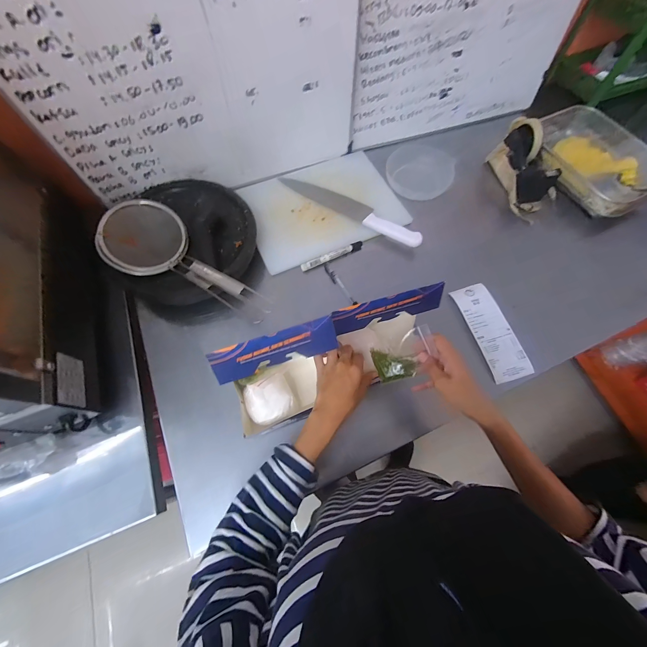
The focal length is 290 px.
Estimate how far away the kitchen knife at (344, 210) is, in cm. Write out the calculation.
Opposite edges: (284, 176), (421, 245)
Physical span parallel to the image plane ≈ 34.3 cm
Apparent span = √((421 - 284)² + (245 - 176)²) = 153 px
Distance = focal length × physical span / apparent span = 290 × 34.3 / 153 = 65.0 cm
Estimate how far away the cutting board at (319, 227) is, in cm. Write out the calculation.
Opposite edges: (258, 251), (397, 198)
Physical span parallel to the image plane ≈ 35.2 cm
Apparent span = √((397 - 258)² + (251 - 198)²) = 149 px
Distance = focal length × physical span / apparent span = 290 × 35.2 / 149 = 68.5 cm
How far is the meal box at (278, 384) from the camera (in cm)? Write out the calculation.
Opposite edges: (213, 374), (337, 335)
Physical span parallel to the image plane ≈ 19.9 cm
Apparent span = √((337 - 213)² + (374 - 335)²) = 130 px
Distance = focal length × physical span / apparent span = 290 × 19.9 / 130 = 44.4 cm
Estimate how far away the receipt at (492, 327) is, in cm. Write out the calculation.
Opposite edges: (467, 286), (516, 380)
Physical span parallel to the image plane ≈ 20.3 cm
Apparent span = √((516 - 467)² + (380 - 286)²) = 106 px
Distance = focal length × physical span / apparent span = 290 × 20.3 / 106 = 55.5 cm
